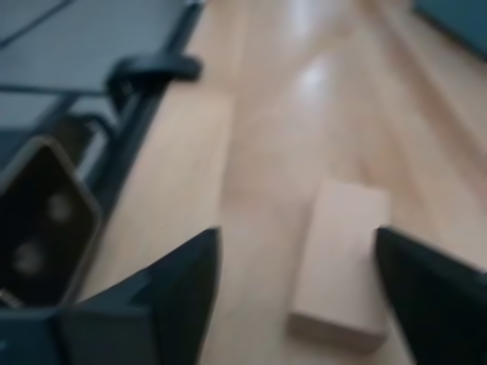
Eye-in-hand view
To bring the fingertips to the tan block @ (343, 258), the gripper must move 1.7 cm right, 0.8 cm down and 0.2 cm forward.
